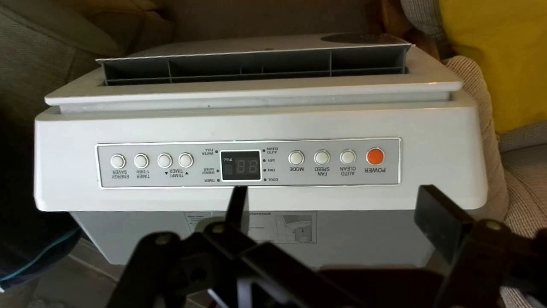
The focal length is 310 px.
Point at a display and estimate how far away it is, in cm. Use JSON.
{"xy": [240, 161], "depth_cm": 32.3}
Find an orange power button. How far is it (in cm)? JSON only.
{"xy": [374, 155], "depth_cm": 31.1}
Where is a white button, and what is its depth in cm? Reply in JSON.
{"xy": [118, 159], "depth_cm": 33.4}
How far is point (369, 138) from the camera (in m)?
0.31
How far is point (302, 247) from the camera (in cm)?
39.1
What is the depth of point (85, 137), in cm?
33.5
